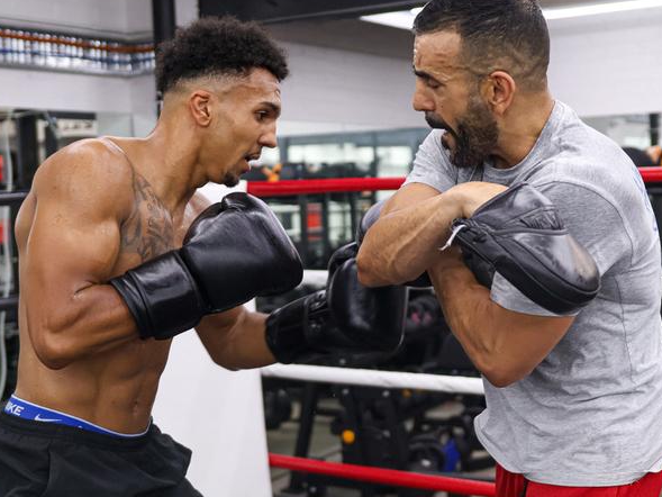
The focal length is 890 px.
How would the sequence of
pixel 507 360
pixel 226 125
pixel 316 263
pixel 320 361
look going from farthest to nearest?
pixel 316 263
pixel 320 361
pixel 226 125
pixel 507 360

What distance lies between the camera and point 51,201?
1.40 meters

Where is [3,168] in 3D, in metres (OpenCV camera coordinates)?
(-1.72, -0.42, 4.68)

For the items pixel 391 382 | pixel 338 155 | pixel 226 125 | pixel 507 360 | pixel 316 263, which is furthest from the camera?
pixel 338 155

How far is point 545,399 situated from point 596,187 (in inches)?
12.3

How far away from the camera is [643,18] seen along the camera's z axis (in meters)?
6.25

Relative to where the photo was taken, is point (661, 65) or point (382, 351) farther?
point (661, 65)

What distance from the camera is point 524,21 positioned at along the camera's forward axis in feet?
4.07

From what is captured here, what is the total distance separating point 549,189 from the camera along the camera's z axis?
3.82ft

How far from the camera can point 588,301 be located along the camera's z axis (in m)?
1.08

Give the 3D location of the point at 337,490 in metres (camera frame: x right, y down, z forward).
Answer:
(0.03, 1.12, 4.15)

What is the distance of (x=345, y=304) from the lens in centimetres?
167

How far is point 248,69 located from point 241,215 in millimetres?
276

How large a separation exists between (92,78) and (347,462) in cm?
334

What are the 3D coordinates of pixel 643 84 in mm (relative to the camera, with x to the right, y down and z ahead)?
(2216, -1160, 6309)

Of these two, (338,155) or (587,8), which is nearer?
(587,8)

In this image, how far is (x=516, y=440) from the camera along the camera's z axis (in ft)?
4.24

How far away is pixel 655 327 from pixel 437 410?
4451 millimetres

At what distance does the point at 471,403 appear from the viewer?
468 centimetres

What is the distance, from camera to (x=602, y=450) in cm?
122

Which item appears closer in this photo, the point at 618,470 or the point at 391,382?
the point at 618,470

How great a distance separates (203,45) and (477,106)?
1.96 feet

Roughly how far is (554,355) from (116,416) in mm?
757
